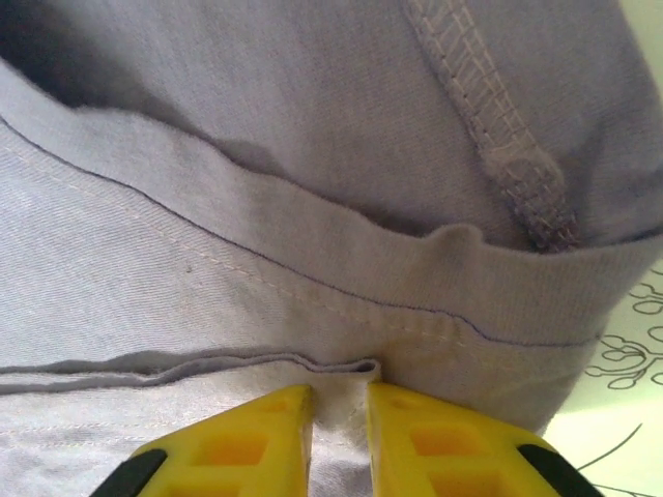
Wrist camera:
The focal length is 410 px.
Question: Check the photo: how much farther is point (28, 473) than point (134, 100), in cm? Tell me briefly.
Answer: by 6.1 centimeters

Question: Of point (36, 351) and point (282, 121), which lies nearer to the camera? Answer in a sentence.
Answer: The closer one is point (282, 121).

Question: what is distance of point (230, 258) to the camera
Measure in cm. Tell me briefly.
Answer: Somewhere near 8.8 centimeters.

